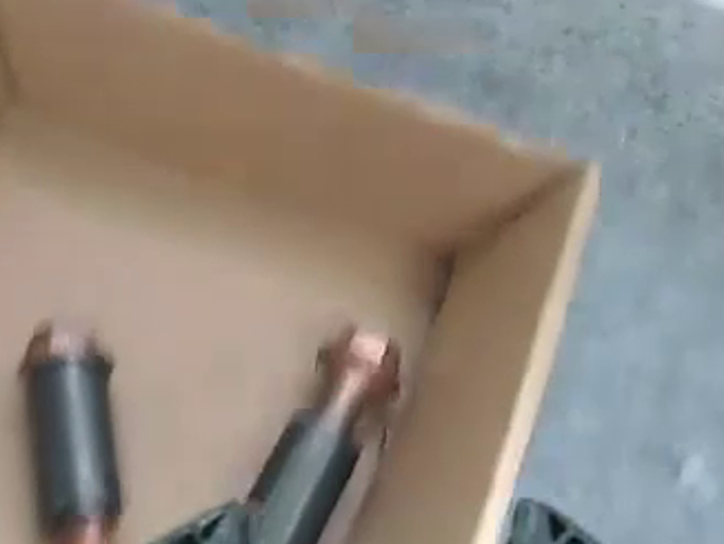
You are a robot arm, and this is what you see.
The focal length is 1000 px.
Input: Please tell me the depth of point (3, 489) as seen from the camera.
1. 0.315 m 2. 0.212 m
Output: 2. 0.212 m
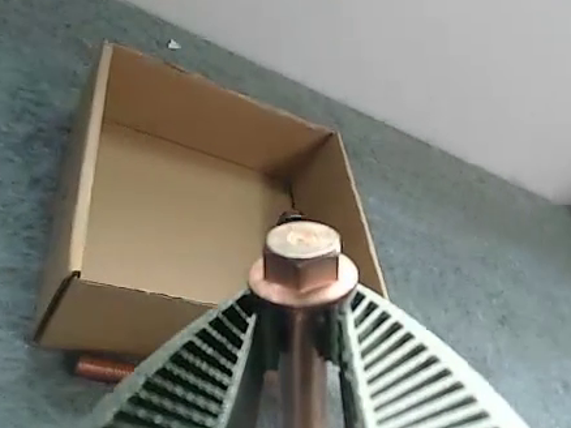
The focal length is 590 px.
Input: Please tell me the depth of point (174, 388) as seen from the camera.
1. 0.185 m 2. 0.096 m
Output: 2. 0.096 m
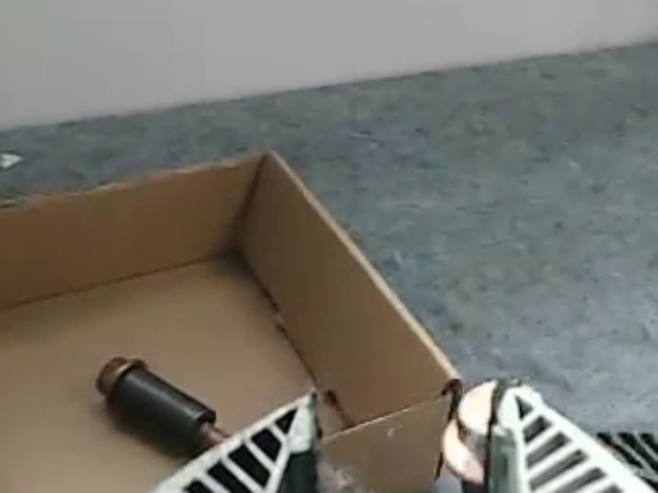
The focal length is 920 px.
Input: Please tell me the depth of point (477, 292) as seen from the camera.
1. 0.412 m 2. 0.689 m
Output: 1. 0.412 m
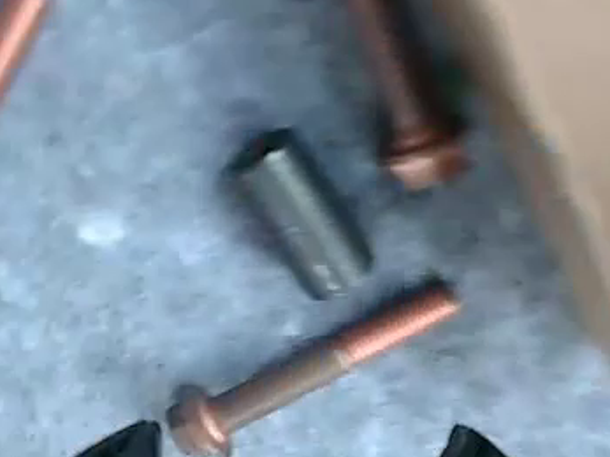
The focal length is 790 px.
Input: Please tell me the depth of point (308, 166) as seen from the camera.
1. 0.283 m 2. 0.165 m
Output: 2. 0.165 m
